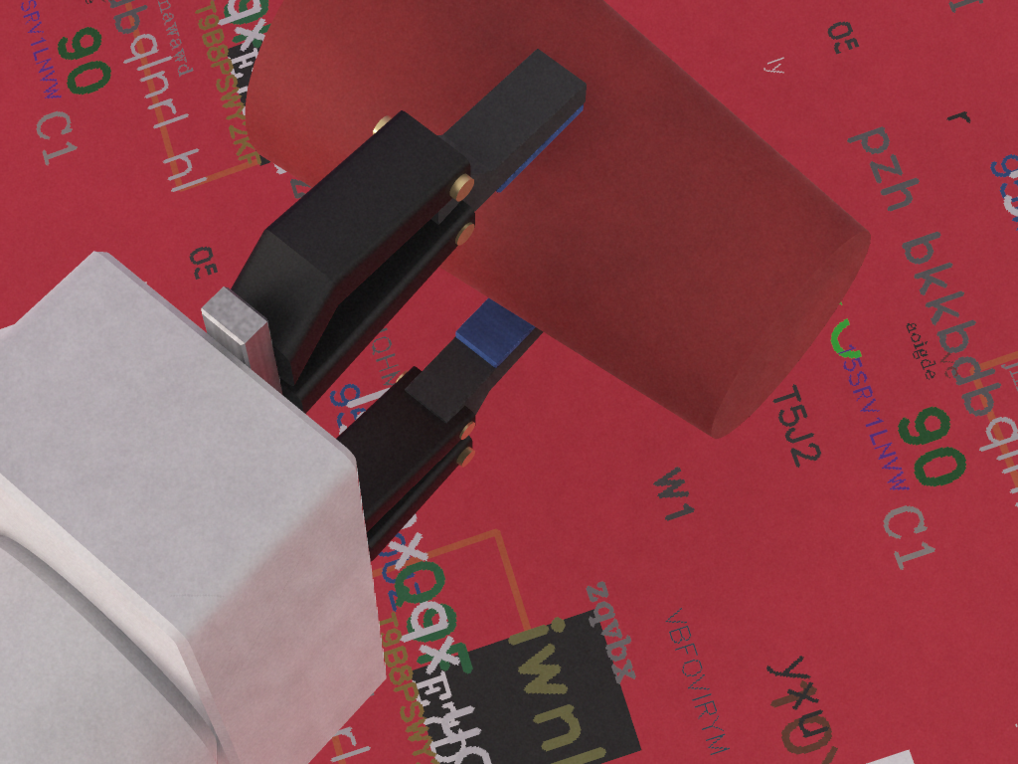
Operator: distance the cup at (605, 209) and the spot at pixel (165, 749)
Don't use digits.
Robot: twelve centimetres
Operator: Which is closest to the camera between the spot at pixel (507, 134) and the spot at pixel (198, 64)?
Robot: the spot at pixel (507, 134)
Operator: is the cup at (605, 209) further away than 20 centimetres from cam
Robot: yes
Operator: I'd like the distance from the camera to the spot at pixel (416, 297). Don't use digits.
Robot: fifty-two centimetres
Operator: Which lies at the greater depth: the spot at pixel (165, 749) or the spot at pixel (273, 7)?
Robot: the spot at pixel (273, 7)
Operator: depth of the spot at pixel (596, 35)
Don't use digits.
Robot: thirty-eight centimetres
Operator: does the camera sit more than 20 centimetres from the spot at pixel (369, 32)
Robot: yes
